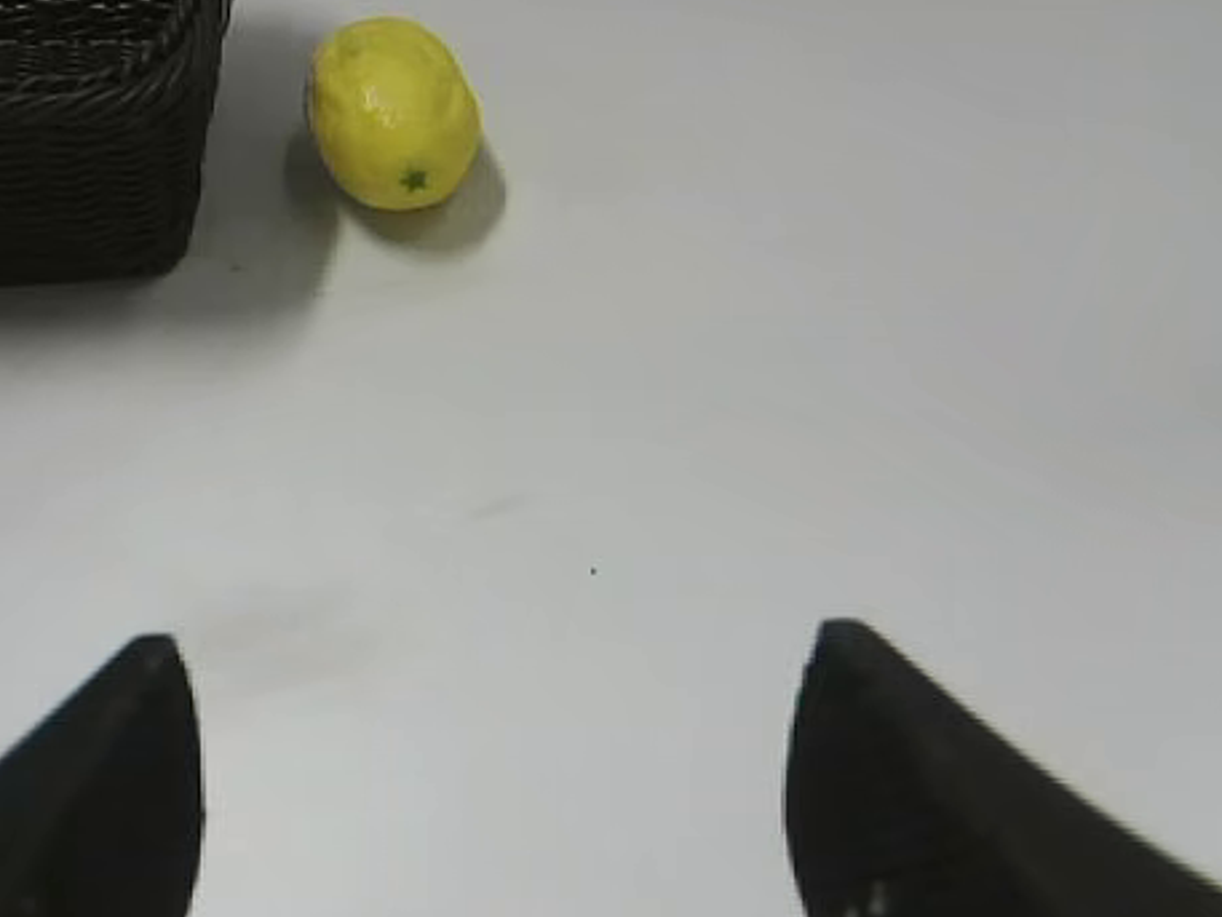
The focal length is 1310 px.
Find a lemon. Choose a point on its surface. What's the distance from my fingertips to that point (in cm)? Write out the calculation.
Where the fingertips would meet: pixel (498, 740), depth: about 12.1 cm
Lemon: pixel (394, 113), depth: about 47.3 cm
Ahead = object depth - fingertip depth = 47.3 - 12.1 = 35.2 cm
Right of the fingertips: about -4.1 cm
Down from the fingertips: about -15.2 cm
Distance = sqrt(ahead^2 + right^2 + down^2) = sqrt(35.2^2 + (-4.1)^2 + (-15.2)^2) = 38.6 cm
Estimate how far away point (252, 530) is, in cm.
43.2
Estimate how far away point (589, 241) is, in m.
0.498
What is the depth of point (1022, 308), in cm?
45.4
